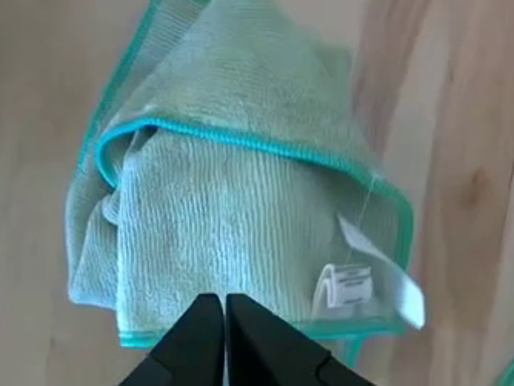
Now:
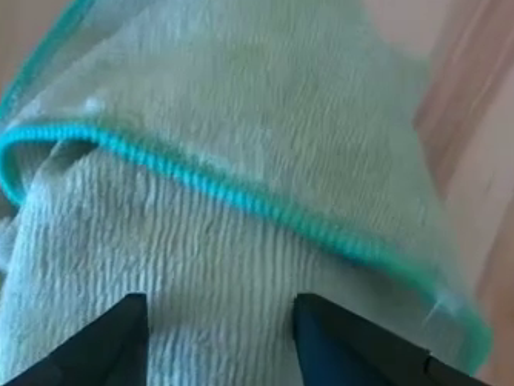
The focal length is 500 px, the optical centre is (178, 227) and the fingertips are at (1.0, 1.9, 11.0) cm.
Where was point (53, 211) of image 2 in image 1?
[138, 170]
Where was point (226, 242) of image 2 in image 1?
[236, 167]
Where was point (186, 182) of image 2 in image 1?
[208, 138]
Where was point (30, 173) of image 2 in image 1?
[120, 156]
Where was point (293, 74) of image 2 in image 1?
[256, 69]
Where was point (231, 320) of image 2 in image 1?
[247, 208]
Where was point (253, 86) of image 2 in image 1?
[234, 79]
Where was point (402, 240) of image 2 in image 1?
[335, 148]
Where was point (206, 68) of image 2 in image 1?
[208, 76]
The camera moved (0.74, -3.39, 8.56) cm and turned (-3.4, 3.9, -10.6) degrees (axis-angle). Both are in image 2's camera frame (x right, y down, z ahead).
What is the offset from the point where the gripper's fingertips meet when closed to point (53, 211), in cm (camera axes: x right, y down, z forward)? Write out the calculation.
Match in image 1: (138, 170)
Lens distortion: small
Corrected for the turn = (138, 170) rotated by (3.4, -3.9, 10.6) degrees = (117, 130)
Disparity in y = 130 - 211 = -81 px
Pixels from centre = 130 - 227 = -97 px
Depth = (focal length * move down - pixels from centre * move ahead) / disparity = (500 * (-3.39) - (-97) * 8.56) / (-81) = (-1695 - (-830.32)) / (-81) = -864.68 / (-81) = 10.7 cm
Right of the camera = (x - centre x) * depth / focal length = (53 - 178) * 10.7 / 500 = -2.7 cm
Down from the camera = (y - centre y) * depth / focal length = (211 - 227) * 10.7 / 500 = -0.3 cm
From the fingertips = (right, down, depth) - fingertips = (-2.7, -0.3, 10.7) - (1.0, 1.9, 11.0) = (-3.7, -2.2, -0.3) cm
Is that point where the fingertips would close? no
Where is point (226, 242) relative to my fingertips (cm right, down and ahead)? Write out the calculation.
Match in image 1: (236, 167)
Lens distortion: small
Corrected for the turn = (236, 167) rotated by (3.4, -3.9, 10.6) degrees = (215, 146)
Disparity in y = 146 - 242 = -96 px
Pixels from centre = 146 - 227 = -81 px
Depth = (focal length * move down - pixels from centre * move ahead) / disparity = (500 * (-3.39) - (-81) * 8.56) / (-96) = (-1695 - (-693.36)) / (-96) = -1001.64 / (-96) = 10.4 cm
Right of the camera = (x - centre x) * depth / focal length = (226 - 178) * 10.4 / 500 = 1.0 cm
Down from the camera = (y - centre y) * depth / focal length = (242 - 227) * 10.4 / 500 = 0.3 cm
From the fingertips = (right, down, depth) - fingertips = (1.0, 0.3, 10.4) - (1.0, 1.9, 11.0) = (0.0, -1.6, -0.6) cm
Is that point where the fingertips would close? maybe
